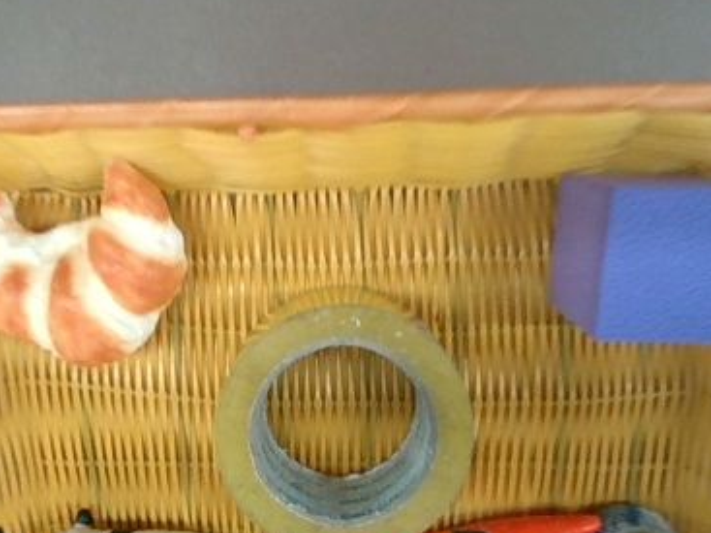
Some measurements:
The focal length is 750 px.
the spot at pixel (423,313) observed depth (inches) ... 14.3
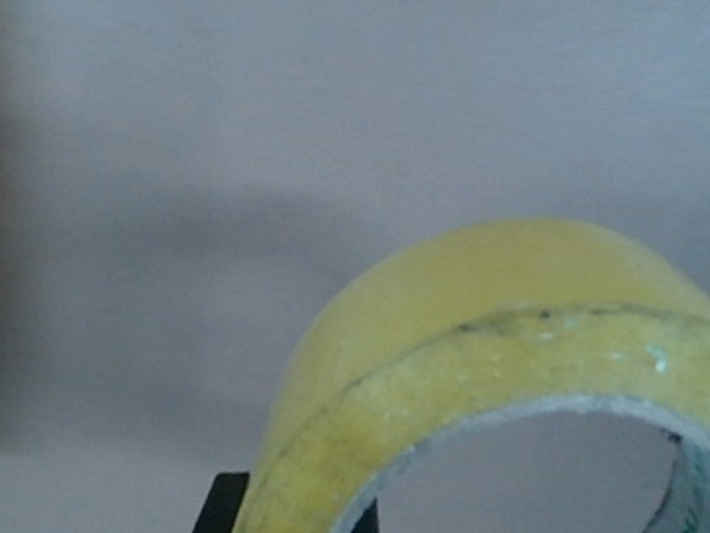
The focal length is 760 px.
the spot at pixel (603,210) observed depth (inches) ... 12.6
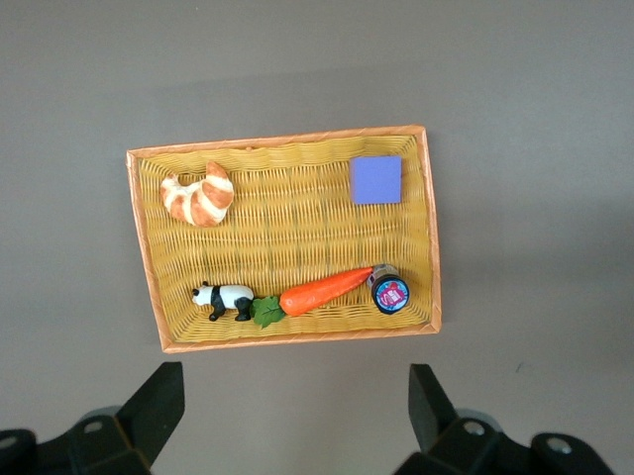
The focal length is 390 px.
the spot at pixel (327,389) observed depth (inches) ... 24.1
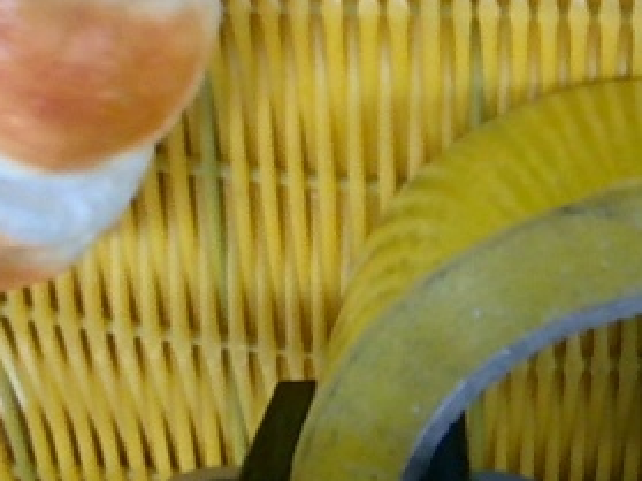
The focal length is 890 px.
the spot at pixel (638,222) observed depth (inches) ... 4.1
